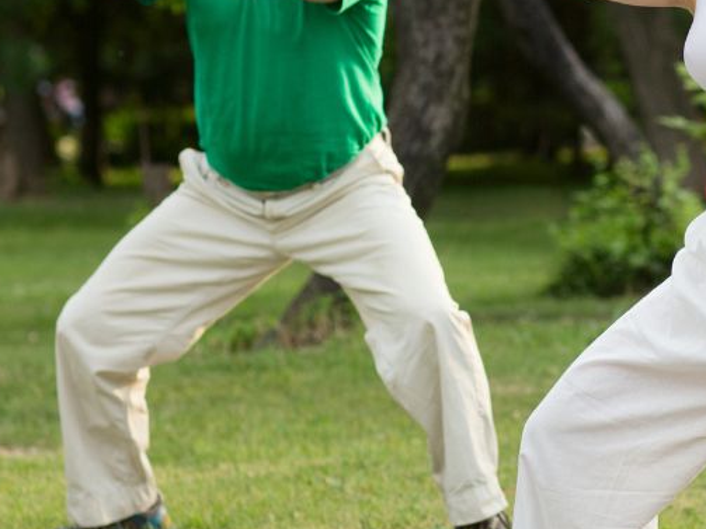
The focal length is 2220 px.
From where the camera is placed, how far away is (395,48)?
51.5 ft

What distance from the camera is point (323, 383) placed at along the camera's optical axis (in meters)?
11.2

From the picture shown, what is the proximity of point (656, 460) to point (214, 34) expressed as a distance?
2.70m

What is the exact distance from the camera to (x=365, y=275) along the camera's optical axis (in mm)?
6573

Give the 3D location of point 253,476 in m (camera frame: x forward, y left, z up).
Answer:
(8.31, 0.36, -0.78)

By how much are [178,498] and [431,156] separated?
5.18m

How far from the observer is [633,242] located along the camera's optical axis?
15.9 meters

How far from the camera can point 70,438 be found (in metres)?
6.90

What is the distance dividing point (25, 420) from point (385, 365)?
430 cm

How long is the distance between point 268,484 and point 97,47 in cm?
3380

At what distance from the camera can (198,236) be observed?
22.1ft

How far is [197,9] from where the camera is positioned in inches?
258

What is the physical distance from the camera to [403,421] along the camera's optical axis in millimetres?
9707

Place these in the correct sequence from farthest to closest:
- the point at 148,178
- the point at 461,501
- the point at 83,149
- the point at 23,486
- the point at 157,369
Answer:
the point at 83,149
the point at 148,178
the point at 157,369
the point at 23,486
the point at 461,501

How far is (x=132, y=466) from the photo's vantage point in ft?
23.0

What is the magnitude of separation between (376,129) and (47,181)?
36729 mm

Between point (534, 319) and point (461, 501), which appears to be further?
point (534, 319)

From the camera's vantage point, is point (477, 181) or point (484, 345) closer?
point (484, 345)

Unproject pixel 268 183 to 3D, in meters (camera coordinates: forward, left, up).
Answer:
(6.62, 0.25, 0.24)

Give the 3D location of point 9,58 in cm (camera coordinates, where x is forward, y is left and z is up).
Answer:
(3814, 574, 347)

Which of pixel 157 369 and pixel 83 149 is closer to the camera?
pixel 157 369

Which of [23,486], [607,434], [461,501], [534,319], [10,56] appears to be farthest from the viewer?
[10,56]

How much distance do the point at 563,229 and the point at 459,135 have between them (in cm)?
400
